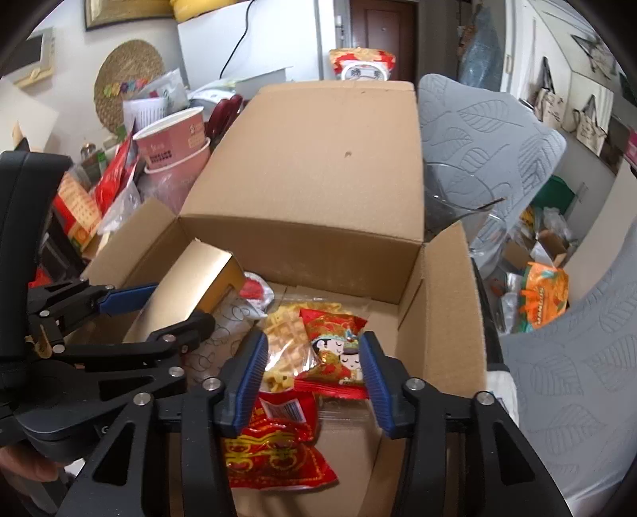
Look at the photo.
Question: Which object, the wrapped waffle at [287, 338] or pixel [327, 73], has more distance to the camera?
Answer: pixel [327, 73]

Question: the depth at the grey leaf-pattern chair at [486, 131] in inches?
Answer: 12.4 in

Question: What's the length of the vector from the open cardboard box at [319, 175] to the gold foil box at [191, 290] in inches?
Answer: 5.6 in

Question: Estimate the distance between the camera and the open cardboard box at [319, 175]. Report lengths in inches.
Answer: 8.1 in

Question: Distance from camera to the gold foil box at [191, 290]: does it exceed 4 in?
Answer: yes

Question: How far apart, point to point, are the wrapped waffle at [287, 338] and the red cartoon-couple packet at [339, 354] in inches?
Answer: 2.3 in

